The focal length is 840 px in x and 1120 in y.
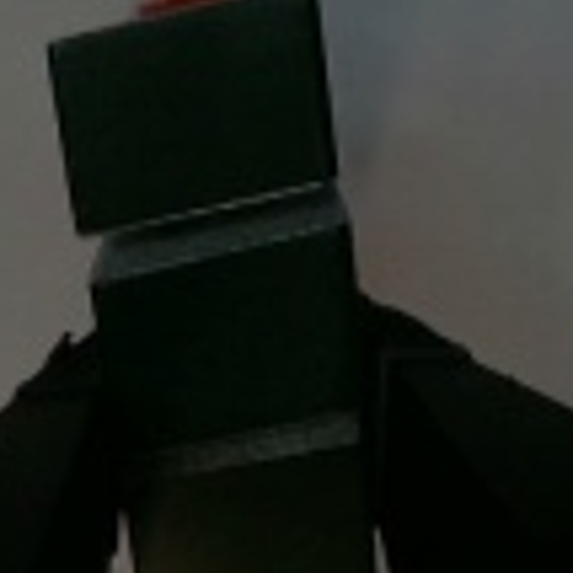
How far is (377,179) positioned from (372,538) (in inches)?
4.42

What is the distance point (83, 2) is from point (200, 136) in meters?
0.12

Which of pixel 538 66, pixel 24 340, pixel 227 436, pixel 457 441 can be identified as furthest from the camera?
pixel 24 340

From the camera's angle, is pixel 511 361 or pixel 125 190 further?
pixel 511 361

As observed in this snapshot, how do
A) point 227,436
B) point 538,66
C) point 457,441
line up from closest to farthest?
point 457,441 < point 227,436 < point 538,66

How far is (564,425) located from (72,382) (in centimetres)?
6.2

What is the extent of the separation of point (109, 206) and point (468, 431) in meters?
0.05

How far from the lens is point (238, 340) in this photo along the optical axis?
4.59 inches

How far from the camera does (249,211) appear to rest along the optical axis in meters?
0.12

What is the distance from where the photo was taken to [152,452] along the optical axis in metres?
0.12

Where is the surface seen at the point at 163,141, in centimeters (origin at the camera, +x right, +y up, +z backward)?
(-1.7, 1.5, -11.5)

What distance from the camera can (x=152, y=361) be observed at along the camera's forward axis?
4.58 inches

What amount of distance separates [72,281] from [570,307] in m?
0.14

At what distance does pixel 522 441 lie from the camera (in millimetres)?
96

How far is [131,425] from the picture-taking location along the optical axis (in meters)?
0.12

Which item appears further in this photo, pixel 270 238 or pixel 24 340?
pixel 24 340

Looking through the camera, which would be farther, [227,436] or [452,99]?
[452,99]

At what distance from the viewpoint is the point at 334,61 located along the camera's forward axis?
0.720 ft

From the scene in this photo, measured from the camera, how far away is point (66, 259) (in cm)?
23.8

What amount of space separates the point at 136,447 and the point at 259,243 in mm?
29

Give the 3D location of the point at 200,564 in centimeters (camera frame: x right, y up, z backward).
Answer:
(-1.3, -3.1, -12.3)

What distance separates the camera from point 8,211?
0.777 ft

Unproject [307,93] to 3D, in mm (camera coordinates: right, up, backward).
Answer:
(3, 20, -115)
